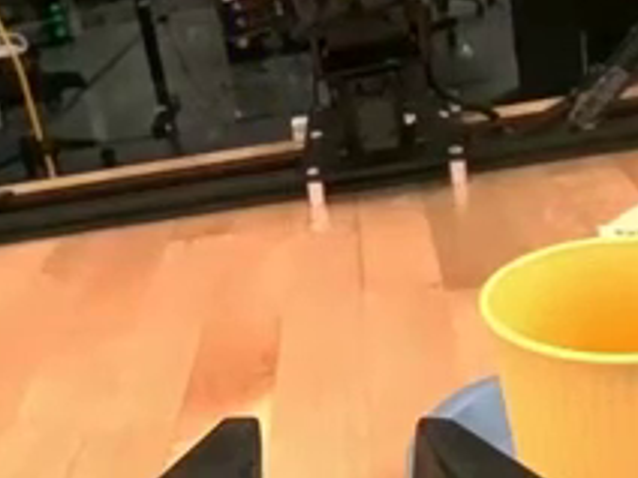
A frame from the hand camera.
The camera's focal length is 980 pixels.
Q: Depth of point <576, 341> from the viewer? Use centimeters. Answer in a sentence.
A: The camera sees point <576, 341> at a depth of 33.3 centimeters.
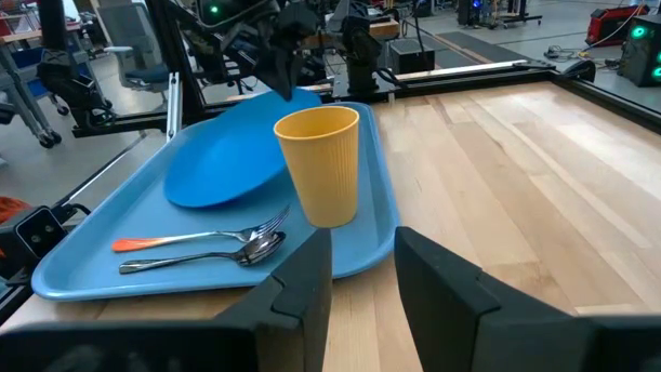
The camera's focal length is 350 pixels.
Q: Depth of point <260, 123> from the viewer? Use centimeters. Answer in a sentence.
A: The camera sees point <260, 123> at a depth of 57.8 centimeters.
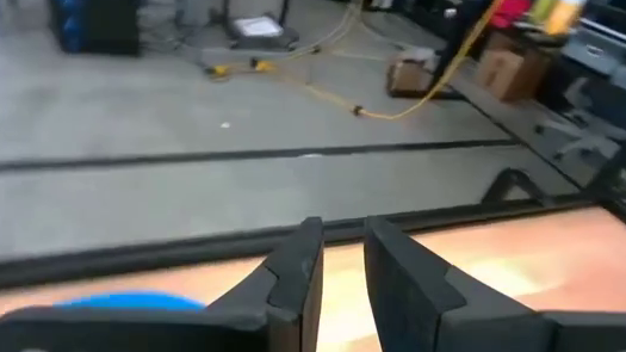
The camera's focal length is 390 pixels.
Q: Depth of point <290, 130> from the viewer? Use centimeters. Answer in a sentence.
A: The camera sees point <290, 130> at a depth of 204.9 centimeters.
